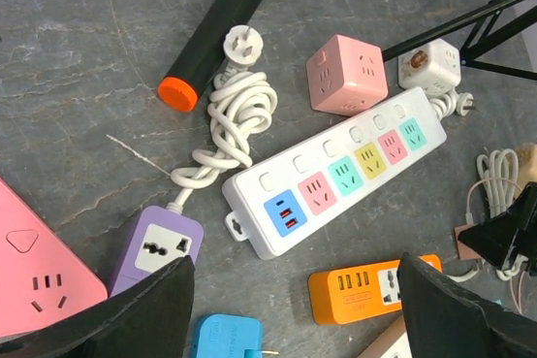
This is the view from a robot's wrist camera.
Prompt: If this photo were flipped vertically, which side would the orange power strip @ x=354, y=293 be on, left or right?
[A] right
[B] left
Response: A

Prompt: Which side should I shove the orange power strip @ x=354, y=293 from, right or left, so it slides out of the frame across the closer side edge?
[A] left
[B] right
Response: A

